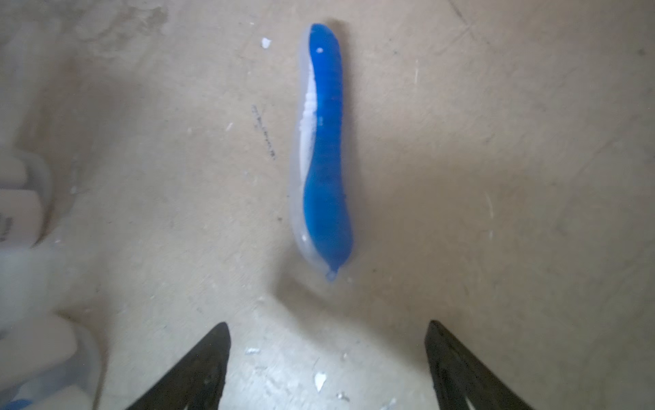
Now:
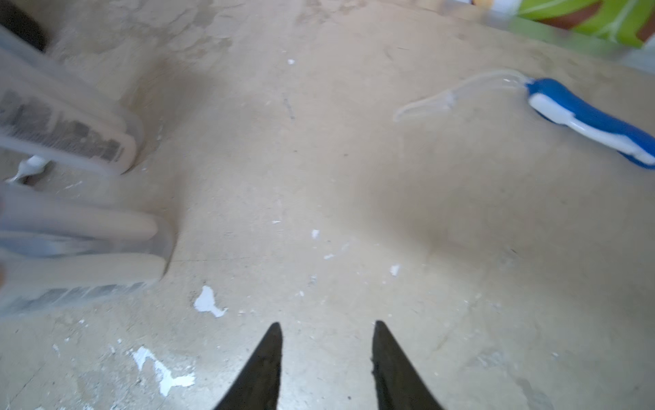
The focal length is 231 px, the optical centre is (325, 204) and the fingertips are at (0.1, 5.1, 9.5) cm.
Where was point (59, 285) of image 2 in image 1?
out of view
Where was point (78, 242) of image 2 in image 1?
out of view
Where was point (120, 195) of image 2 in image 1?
[31, 281]
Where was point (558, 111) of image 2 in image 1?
out of view
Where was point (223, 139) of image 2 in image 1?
[162, 194]
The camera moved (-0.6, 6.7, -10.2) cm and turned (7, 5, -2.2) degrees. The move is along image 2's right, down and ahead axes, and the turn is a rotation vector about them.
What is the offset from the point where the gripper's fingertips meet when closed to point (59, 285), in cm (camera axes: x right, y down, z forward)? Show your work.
In image 1: out of view, so can't triangulate
Depth by eye ≈ 13.2 cm
Right of the camera ≈ -15.3 cm
Down from the camera ≈ 4.3 cm
Offset = (right, down, depth) − fingertips = (-15.3, 4.3, 13.2) − (0.1, 5.1, 9.5) = (-15.4, -0.8, 3.7) cm
Between the fingers? no
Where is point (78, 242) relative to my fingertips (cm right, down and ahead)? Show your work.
In image 1: out of view, so can't triangulate
Depth by eye ≈ 14.5 cm
Right of the camera = (x − centre x) × depth ÷ focal length = (78 − 325) × 14.5 ÷ 231 = -15.5 cm
Down from the camera = (y − centre y) × depth ÷ focal length = (242 − 204) × 14.5 ÷ 231 = 2.4 cm
Offset = (right, down, depth) − fingertips = (-15.5, 2.4, 14.5) − (0.1, 5.1, 9.5) = (-15.6, -2.7, 5.0) cm
Between the fingers? no
